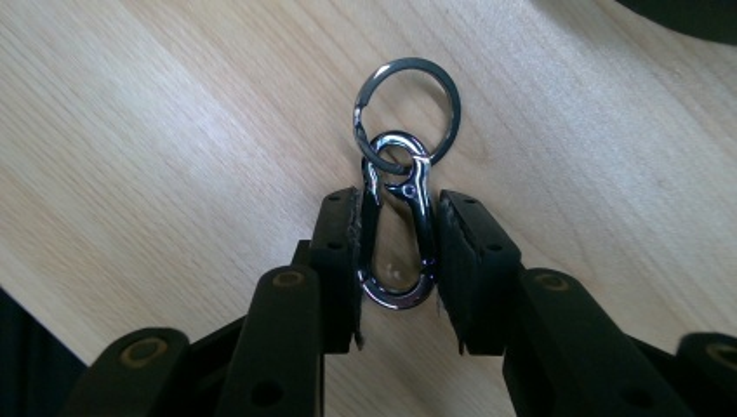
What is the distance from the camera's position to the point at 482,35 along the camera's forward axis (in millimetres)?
103

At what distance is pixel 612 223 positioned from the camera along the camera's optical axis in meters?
0.107

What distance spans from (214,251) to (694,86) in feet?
0.468

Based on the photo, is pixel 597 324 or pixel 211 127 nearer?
pixel 597 324

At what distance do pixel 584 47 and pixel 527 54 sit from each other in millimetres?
15

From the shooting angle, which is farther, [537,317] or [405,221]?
[405,221]

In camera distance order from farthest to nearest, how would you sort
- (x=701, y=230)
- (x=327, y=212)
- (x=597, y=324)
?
(x=701, y=230)
(x=327, y=212)
(x=597, y=324)

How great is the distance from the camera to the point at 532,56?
4.04 inches

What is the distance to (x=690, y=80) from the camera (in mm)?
101

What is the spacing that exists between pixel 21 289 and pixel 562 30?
17.8 cm

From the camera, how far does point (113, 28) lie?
0.107 metres

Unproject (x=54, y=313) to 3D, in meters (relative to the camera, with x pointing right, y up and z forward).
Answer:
(-0.099, -0.033, 0.119)

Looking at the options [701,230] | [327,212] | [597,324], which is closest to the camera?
[597,324]

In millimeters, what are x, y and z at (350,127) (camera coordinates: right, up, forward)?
(-5, 23, 108)

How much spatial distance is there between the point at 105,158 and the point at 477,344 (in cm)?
11.5

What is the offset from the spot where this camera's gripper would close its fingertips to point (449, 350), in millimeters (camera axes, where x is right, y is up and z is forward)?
(16, -37, 3)

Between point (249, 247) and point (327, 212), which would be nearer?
point (327, 212)

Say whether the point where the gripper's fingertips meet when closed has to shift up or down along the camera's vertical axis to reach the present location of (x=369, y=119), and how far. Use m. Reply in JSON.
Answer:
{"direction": "up", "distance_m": 0.032}

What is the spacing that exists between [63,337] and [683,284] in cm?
19.0

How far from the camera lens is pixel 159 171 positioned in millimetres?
112

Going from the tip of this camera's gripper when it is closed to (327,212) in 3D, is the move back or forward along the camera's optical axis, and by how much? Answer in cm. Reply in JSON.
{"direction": "back", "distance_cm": 2.8}

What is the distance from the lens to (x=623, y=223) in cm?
10.7

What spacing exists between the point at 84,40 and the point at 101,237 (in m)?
0.058

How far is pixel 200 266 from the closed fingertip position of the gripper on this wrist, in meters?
0.061

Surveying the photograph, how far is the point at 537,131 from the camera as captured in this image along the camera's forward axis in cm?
10.5

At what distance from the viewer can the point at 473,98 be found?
4.13 inches

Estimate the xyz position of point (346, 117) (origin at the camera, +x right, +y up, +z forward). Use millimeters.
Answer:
(-6, 26, 107)
